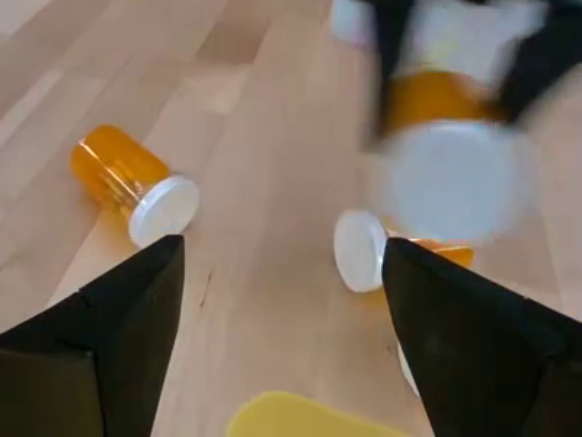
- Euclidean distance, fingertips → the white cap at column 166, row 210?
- 155 millimetres
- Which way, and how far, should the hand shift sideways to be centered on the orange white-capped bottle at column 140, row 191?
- 65 millimetres left
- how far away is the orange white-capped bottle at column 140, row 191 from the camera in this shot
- 252 millimetres
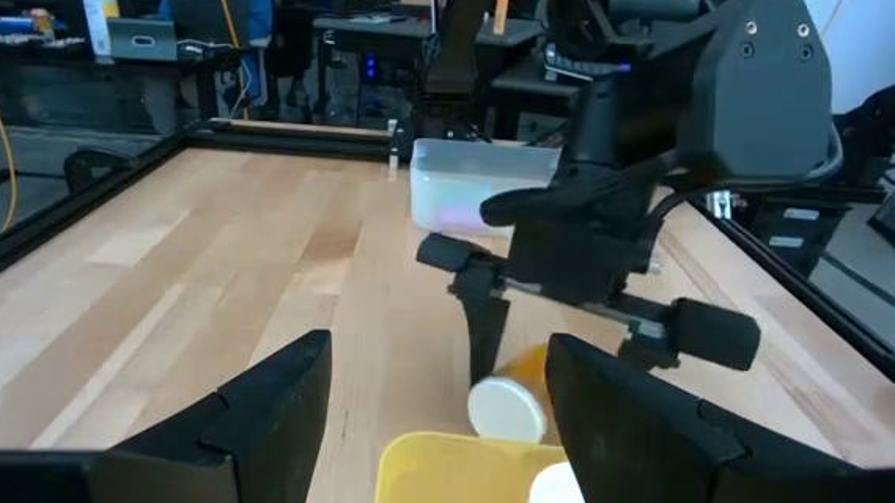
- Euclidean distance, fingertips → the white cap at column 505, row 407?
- 200 millimetres
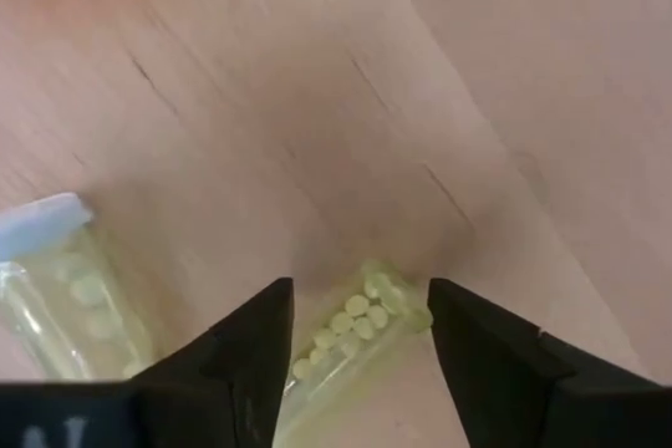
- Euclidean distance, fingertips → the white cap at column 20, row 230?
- 83 millimetres
